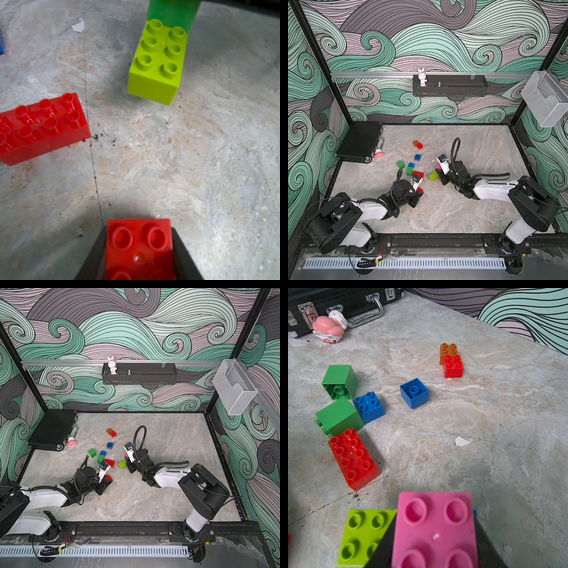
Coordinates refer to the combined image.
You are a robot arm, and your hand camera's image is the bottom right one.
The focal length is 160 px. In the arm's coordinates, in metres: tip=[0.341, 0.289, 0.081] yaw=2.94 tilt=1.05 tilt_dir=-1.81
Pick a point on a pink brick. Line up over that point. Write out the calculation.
Pink brick: pixel (436, 530)
Going straight down, the gripper lands at: (432, 516)
Offset right in the image ≈ 0.000 m
Offset up in the image ≈ -0.008 m
Image right, in the arm's axes = (cos(yaw), sin(yaw)) = (cos(2.94), sin(2.94)) = (-0.980, 0.200)
Image up, in the arm's axes = (-sin(yaw), cos(yaw)) = (-0.200, -0.980)
Move = offset right × image right + offset up × image up = 0.000 × (-0.980, 0.200) + (-0.008) × (-0.200, -0.980) = (0.002, 0.008) m
Goal = tip + move = (0.341, 0.289) + (0.002, 0.008) = (0.343, 0.297) m
Length of the move = √(0.002² + 0.008²) = 0.008 m
Lined up before moving (within 0.02 m)? 0.008 < 0.02, so yes
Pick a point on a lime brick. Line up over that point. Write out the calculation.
Lime brick: pixel (363, 535)
Going straight down, the gripper lands at: (432, 516)
Offset right in the image ≈ -0.046 m
Offset up in the image ≈ -0.009 m
Image right, in the arm's axes = (cos(yaw), sin(yaw)) = (cos(2.94), sin(2.94)) = (-0.980, 0.200)
Image up, in the arm's axes = (-sin(yaw), cos(yaw)) = (-0.200, -0.980)
Move = offset right × image right + offset up × image up = -0.046 × (-0.980, 0.200) + (-0.009) × (-0.200, -0.980) = (0.047, 0.000) m
Goal = tip + move = (0.341, 0.289) + (0.047, 0.000) = (0.388, 0.289) m
Length of the move = √(0.047² + 0.000²) = 0.047 m
Lined up before moving (within 0.02 m)? 0.047 ≥ 0.02, so no
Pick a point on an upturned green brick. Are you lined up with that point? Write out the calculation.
Upturned green brick: pixel (339, 381)
Going straight down, the gripper lands at: (432, 516)
Offset right in the image ≈ -0.131 m
Offset up in the image ≈ 0.165 m
Image right, in the arm's axes = (cos(yaw), sin(yaw)) = (cos(2.94), sin(2.94)) = (-0.980, 0.200)
Image up, in the arm's axes = (-sin(yaw), cos(yaw)) = (-0.200, -0.980)
Move = offset right × image right + offset up × image up = -0.131 × (-0.980, 0.200) + 0.165 × (-0.200, -0.980) = (0.095, -0.188) m
Goal = tip + move = (0.341, 0.289) + (0.095, -0.188) = (0.436, 0.101) m
Length of the move = √(0.095² + (-0.188)²) = 0.211 m
Lined up (within 0.02 m)? 0.211 ≥ 0.02, so no
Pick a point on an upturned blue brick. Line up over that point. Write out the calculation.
Upturned blue brick: pixel (414, 392)
Going straight down, the gripper lands at: (432, 516)
Offset right in the image ≈ -0.022 m
Offset up in the image ≈ 0.159 m
Image right, in the arm's axes = (cos(yaw), sin(yaw)) = (cos(2.94), sin(2.94)) = (-0.980, 0.200)
Image up, in the arm's axes = (-sin(yaw), cos(yaw)) = (-0.200, -0.980)
Move = offset right × image right + offset up × image up = -0.022 × (-0.980, 0.200) + 0.159 × (-0.200, -0.980) = (-0.010, -0.160) m
Goal = tip + move = (0.341, 0.289) + (-0.010, -0.160) = (0.331, 0.129) m
Length of the move = √((-0.010)² + (-0.160)²) = 0.160 m
Lined up before moving (within 0.02 m)? 0.160 ≥ 0.02, so no
